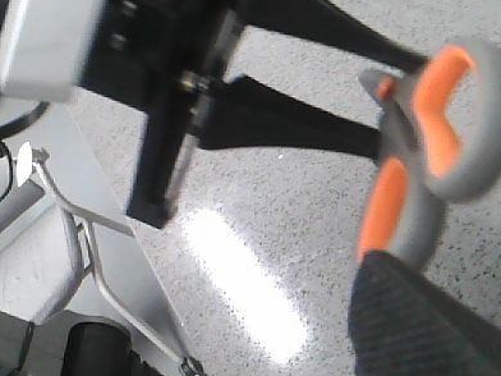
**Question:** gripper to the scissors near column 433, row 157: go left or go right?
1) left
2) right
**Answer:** 2

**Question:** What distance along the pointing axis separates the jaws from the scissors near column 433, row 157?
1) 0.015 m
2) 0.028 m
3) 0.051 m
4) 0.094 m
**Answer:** 3

